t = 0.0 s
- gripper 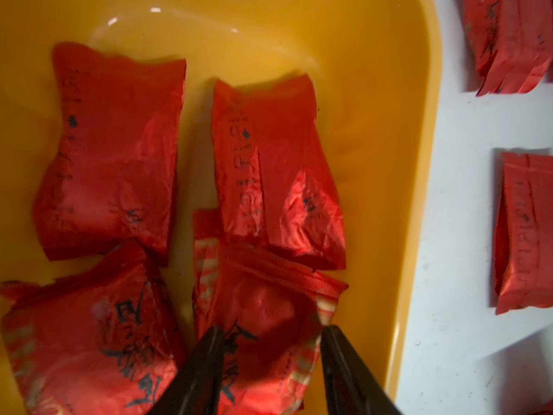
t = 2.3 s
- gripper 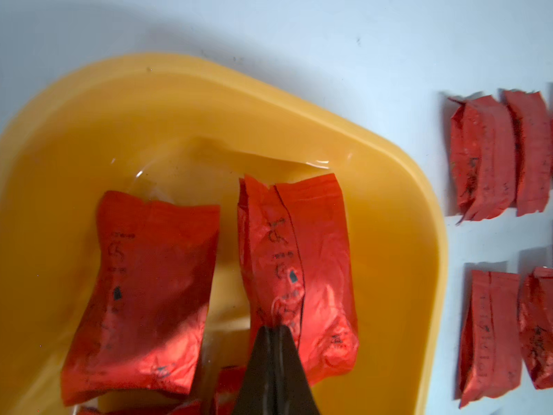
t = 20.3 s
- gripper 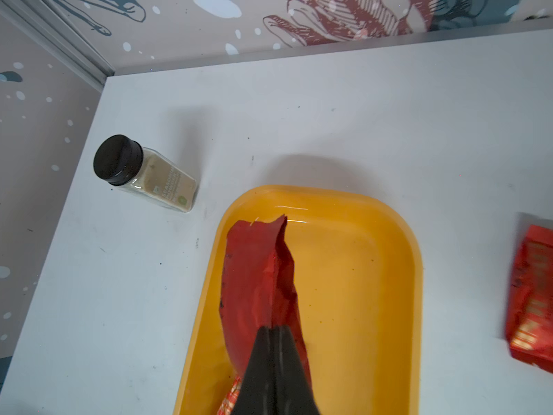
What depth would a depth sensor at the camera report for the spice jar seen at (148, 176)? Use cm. 22.1
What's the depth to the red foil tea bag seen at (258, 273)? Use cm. 9.8
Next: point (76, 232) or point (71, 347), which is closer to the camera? point (71, 347)
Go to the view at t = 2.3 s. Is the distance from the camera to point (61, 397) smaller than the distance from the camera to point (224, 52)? Yes
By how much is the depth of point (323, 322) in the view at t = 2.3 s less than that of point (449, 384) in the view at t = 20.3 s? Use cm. 10.1
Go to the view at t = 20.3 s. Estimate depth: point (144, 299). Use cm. 28.1
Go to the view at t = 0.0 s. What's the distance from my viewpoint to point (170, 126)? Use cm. 10.3
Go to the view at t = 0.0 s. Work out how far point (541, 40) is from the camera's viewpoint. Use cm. 15.0
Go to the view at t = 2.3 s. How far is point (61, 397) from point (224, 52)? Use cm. 18.2
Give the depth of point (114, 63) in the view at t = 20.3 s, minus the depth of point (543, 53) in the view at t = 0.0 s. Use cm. 27.1
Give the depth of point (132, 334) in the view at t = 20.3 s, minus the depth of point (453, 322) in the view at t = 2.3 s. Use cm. 7.3
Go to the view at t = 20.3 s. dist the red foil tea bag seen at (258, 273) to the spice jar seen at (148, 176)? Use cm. 17.7
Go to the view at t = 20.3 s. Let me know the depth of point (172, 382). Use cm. 24.9
